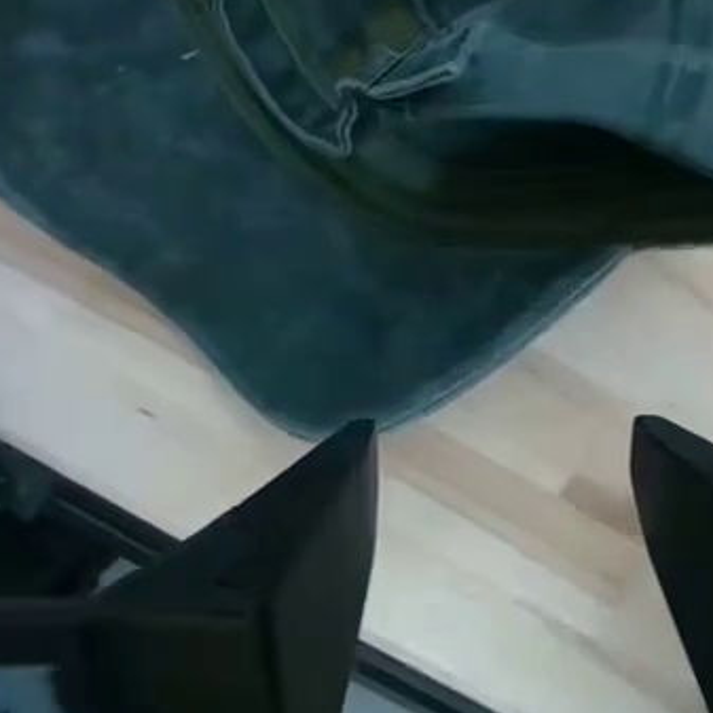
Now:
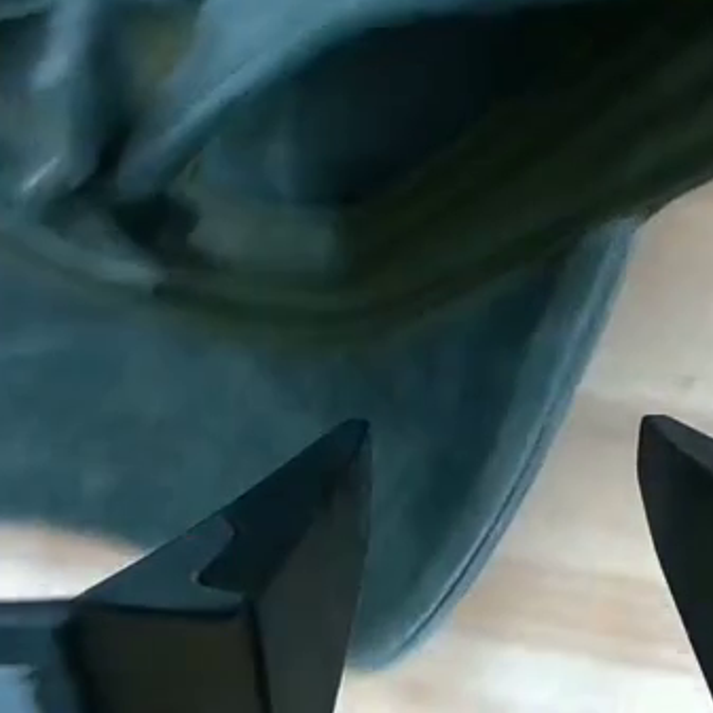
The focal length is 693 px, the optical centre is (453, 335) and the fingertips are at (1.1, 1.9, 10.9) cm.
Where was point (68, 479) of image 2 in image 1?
[154, 246]
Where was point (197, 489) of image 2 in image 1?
[249, 295]
